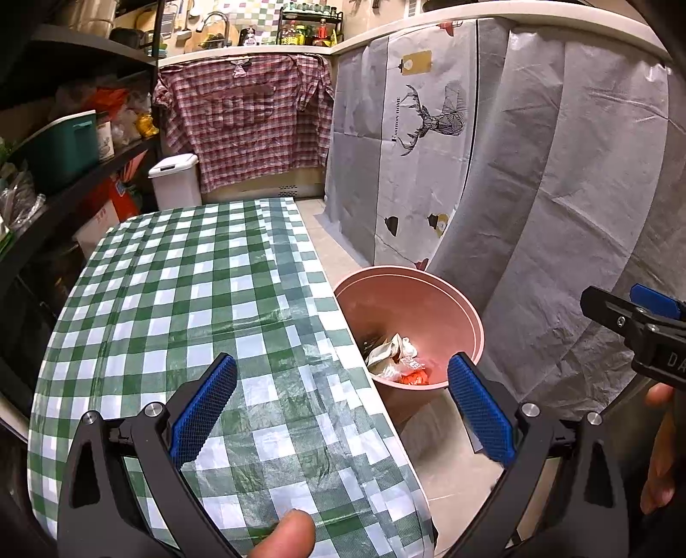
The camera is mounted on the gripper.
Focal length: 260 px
**Question:** If I'm looking through this camera, how far away is the spot at <258, 203>? Report lengths in centimetres. Digits only.
**Answer:** 57.5

**Question:** What distance is the spot at <197, 153> from the camera at? Report lengths in centimetres. Digits only.
**Answer:** 91.8

**Question:** From the camera's point of view, is the spot at <426, 324> or the spot at <512, 193> farther away?
**Answer:** spot at <426, 324>

**Question:** Along the viewing direction, how far away is the spot at <161, 150>? Report lengths in centimetres. Digits only.
**Answer:** 88.0

**Question:** Give me the depth of the spot at <202, 410>. Report lengths in centimetres. Digits only.
**Answer:** 7.3

